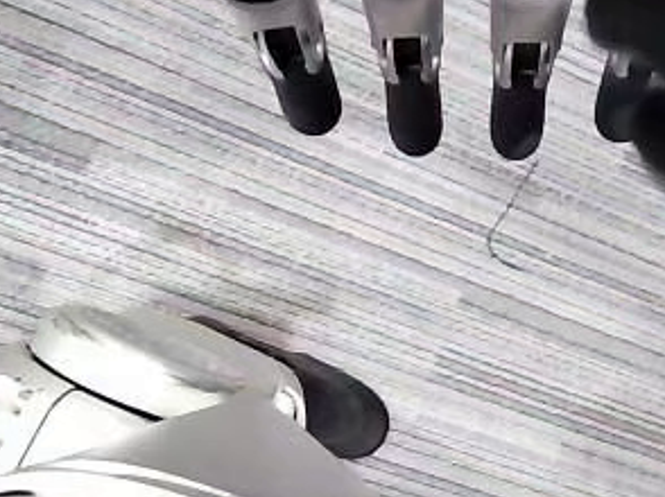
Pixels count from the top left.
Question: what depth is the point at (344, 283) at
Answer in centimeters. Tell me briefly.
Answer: 59.7 cm from the camera.

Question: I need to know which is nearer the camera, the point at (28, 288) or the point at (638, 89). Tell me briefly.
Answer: That's the point at (638, 89).

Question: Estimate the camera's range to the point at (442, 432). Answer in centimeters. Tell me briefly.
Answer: Roughly 57.1 cm from the viewpoint.

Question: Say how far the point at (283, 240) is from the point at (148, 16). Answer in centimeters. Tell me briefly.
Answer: That's roughly 21.7 cm.

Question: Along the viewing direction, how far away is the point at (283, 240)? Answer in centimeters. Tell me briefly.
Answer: Looks like 60.2 cm.

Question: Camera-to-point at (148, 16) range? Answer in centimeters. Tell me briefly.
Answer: Approximately 64.1 cm.

